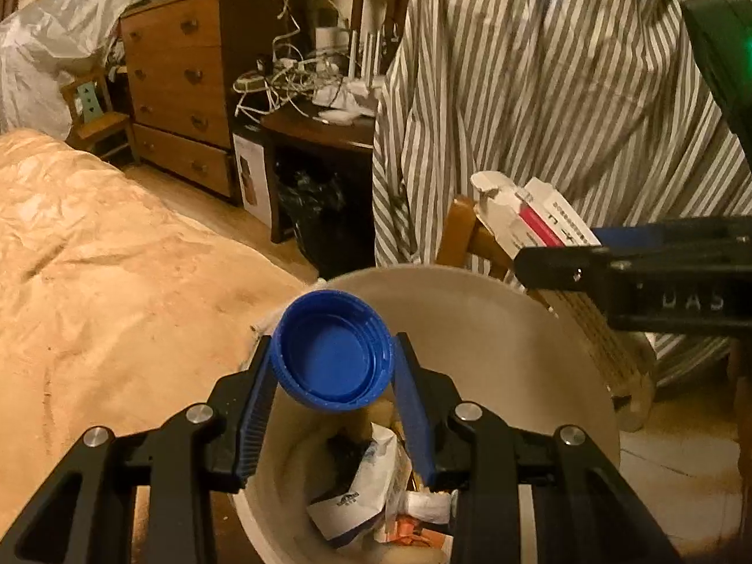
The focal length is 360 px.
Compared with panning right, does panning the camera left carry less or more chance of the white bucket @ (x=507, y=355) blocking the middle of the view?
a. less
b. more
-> a.
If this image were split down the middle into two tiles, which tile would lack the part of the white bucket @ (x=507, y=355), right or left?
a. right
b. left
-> b.
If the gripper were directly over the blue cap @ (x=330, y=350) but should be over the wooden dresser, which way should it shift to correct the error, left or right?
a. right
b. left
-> b.
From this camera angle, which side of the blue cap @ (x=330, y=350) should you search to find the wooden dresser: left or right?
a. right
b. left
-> b.
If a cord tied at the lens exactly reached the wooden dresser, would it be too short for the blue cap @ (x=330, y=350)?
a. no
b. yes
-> a.
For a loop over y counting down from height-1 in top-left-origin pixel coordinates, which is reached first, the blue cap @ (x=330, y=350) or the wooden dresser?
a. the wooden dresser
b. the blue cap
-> b.
